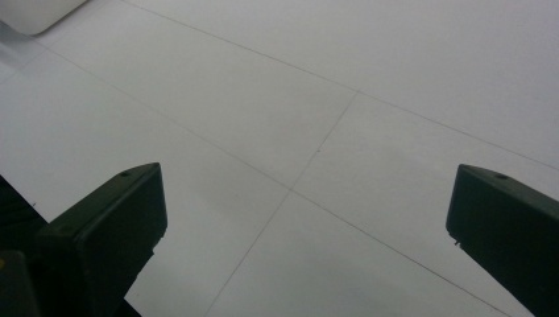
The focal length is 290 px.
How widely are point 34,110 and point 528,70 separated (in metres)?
0.401

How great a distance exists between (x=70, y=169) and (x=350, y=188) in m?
0.210

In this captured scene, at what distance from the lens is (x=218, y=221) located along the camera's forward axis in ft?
0.604

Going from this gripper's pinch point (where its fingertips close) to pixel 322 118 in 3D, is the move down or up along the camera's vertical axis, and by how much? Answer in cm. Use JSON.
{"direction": "up", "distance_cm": 3.6}

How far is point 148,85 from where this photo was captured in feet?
0.823

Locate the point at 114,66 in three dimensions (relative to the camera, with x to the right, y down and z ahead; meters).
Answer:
(-0.156, -0.086, 0.269)

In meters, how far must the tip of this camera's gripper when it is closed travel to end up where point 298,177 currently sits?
0.078

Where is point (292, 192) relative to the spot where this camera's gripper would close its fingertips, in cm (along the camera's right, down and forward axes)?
(0.0, 1.5, 7.4)

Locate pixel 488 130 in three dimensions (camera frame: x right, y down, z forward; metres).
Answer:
(0.137, -0.018, 0.186)

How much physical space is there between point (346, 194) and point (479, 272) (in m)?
0.080

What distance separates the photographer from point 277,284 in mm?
161

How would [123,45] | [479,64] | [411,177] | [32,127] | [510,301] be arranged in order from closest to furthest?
[510,301] < [411,177] < [479,64] < [32,127] < [123,45]

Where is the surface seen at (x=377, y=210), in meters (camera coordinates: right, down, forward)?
(0.059, 0.032, 0.173)

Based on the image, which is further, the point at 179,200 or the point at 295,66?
the point at 295,66

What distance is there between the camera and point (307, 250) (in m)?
0.168

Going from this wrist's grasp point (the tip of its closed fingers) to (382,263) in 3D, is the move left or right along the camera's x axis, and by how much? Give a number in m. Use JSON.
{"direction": "right", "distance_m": 0.049}

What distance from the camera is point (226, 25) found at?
10.81 inches

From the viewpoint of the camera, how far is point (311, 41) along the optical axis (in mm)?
248

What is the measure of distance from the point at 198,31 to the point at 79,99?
4.91 inches

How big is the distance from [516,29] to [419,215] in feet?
0.582

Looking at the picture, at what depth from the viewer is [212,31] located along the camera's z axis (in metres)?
0.273

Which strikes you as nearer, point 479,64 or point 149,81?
point 479,64

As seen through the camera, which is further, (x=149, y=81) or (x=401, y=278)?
(x=149, y=81)

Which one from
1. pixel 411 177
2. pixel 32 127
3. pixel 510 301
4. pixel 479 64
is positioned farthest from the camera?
pixel 32 127

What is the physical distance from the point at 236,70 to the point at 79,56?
6.67 inches

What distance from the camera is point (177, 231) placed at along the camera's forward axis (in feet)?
0.605

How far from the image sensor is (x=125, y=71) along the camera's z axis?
0.864 feet
